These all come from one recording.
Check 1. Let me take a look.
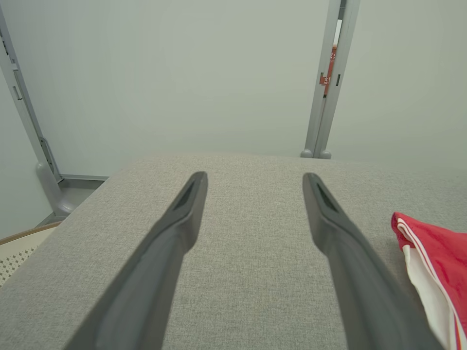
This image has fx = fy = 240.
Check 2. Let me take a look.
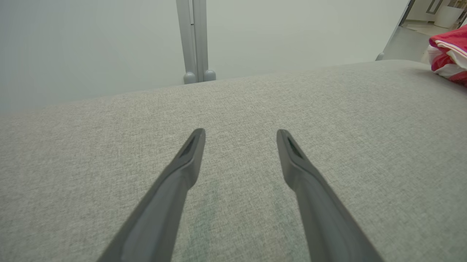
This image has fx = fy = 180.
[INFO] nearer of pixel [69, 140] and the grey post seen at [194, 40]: pixel [69, 140]
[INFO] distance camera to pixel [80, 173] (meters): 0.136
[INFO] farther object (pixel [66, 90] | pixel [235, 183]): pixel [66, 90]
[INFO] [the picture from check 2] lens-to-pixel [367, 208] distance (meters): 0.123
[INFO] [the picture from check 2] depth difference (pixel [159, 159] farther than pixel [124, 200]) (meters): 0.028
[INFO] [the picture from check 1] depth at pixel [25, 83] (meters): 0.790
